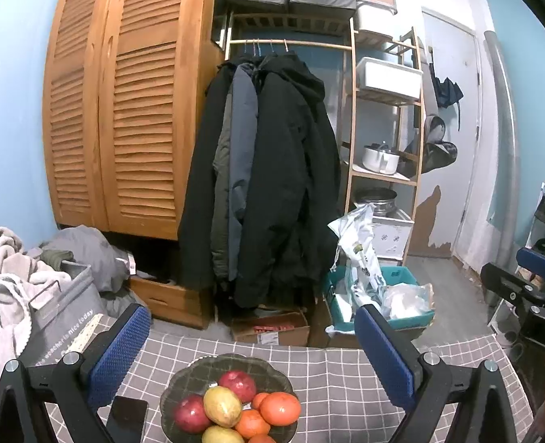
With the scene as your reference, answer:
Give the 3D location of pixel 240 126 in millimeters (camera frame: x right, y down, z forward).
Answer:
(-81, -256, 629)

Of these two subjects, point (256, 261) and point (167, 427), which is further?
point (256, 261)

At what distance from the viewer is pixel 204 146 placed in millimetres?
659

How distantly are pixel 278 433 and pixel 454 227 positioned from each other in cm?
206.4

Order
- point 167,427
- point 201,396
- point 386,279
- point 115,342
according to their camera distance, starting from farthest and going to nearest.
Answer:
point 386,279 > point 201,396 > point 167,427 > point 115,342

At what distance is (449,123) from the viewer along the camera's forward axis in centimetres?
138.0

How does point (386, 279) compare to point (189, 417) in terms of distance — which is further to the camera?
point (386, 279)

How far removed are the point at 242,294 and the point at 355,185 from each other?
0.743 m

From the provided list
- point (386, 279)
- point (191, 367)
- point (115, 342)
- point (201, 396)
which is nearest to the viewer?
point (115, 342)

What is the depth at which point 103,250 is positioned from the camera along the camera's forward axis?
2.345 feet

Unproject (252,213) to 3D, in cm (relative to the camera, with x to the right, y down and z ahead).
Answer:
(-5.2, -2.1, 63.8)

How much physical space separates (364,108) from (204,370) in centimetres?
118.0

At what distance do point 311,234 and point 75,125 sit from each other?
0.957m

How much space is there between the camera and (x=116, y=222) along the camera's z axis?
807mm

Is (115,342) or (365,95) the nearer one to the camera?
(115,342)

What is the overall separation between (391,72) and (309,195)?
537 mm

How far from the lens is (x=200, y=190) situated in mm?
674

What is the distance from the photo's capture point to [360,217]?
73.3 centimetres

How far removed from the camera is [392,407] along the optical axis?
0.358 m

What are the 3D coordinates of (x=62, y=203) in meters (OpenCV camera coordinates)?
(-0.919, -0.095, 0.804)

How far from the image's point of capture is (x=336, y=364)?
1.496ft

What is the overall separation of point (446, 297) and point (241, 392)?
1512mm

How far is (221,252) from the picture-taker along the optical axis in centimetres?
70.4
